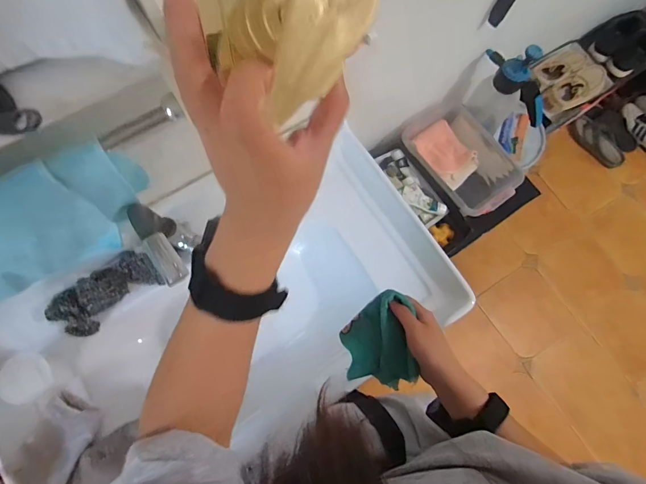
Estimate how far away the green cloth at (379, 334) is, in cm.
47.6
